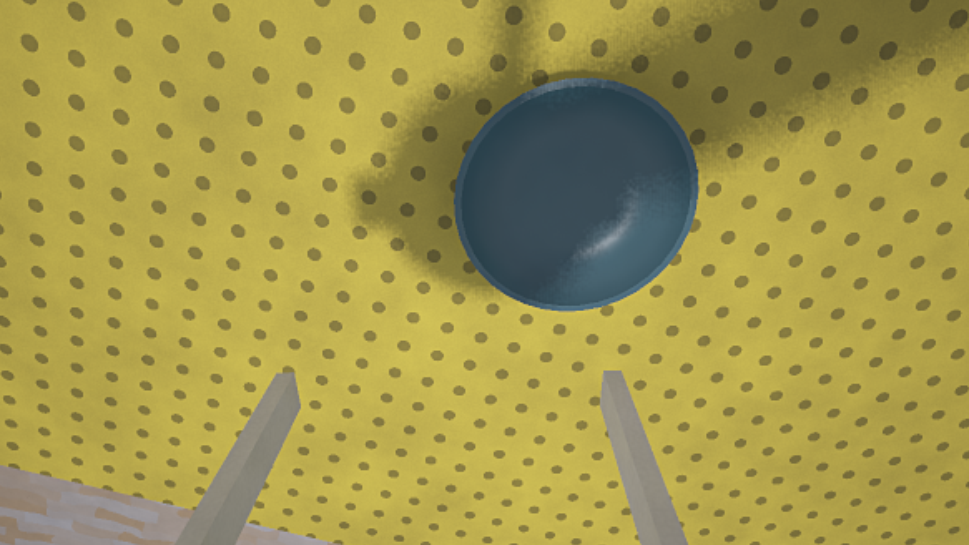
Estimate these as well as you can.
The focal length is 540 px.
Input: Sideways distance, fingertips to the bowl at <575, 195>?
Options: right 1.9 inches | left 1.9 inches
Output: right 1.9 inches
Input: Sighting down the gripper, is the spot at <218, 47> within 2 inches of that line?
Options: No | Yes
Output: No
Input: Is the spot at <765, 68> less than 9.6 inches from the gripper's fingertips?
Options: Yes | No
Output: Yes
